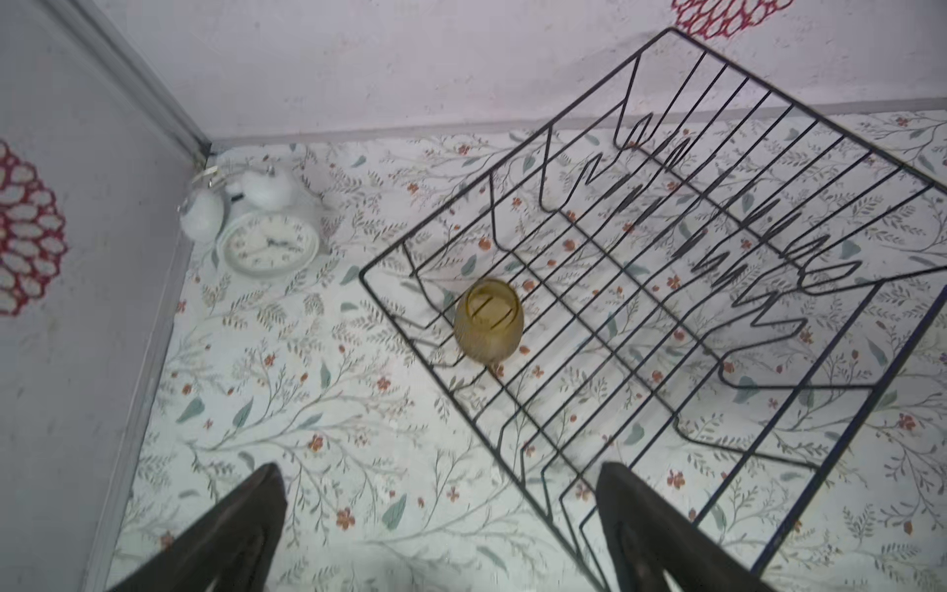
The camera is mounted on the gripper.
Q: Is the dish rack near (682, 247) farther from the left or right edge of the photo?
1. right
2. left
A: 2
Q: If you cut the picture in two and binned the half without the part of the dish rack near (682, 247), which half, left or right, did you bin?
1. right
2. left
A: 2
